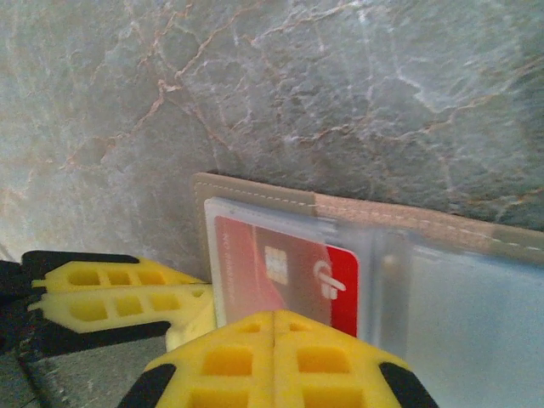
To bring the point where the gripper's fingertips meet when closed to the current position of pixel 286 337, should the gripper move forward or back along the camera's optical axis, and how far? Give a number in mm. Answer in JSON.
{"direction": "back", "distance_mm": 19}

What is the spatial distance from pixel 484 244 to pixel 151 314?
97mm

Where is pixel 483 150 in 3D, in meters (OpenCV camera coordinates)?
(0.044, -0.011, 0.069)

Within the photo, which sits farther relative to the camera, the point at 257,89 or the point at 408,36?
the point at 257,89

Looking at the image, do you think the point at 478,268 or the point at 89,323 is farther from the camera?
the point at 89,323

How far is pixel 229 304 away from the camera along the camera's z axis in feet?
0.400

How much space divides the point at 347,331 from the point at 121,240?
0.508 feet

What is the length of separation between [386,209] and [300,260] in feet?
0.093

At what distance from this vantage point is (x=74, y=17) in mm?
167

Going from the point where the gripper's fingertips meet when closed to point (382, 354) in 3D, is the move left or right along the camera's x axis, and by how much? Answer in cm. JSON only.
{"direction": "right", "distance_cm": 2.1}

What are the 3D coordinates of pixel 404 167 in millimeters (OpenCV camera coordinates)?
(31, -8, 81)

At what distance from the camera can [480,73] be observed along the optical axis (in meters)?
0.066

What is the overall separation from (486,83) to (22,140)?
1.092 ft

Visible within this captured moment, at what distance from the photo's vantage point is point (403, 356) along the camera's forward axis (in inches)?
3.42

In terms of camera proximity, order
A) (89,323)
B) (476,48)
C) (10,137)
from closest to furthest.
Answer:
1. (476,48)
2. (89,323)
3. (10,137)

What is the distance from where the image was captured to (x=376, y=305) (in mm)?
87

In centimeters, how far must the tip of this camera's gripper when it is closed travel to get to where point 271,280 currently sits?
1.6

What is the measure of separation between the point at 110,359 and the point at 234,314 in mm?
44

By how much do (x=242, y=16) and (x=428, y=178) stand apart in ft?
0.236

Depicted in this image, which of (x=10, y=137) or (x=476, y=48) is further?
(x=10, y=137)

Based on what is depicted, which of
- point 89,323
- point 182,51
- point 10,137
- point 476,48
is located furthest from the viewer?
point 10,137

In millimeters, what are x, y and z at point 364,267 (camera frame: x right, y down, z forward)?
(23, 17, 86)

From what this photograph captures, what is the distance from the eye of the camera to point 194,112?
125 millimetres

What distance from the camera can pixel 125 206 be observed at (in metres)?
0.183

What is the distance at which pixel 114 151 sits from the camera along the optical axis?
0.575ft

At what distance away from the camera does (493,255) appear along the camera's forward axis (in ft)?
0.237

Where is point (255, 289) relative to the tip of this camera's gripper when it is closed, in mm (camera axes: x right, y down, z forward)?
(-7, -6, 18)
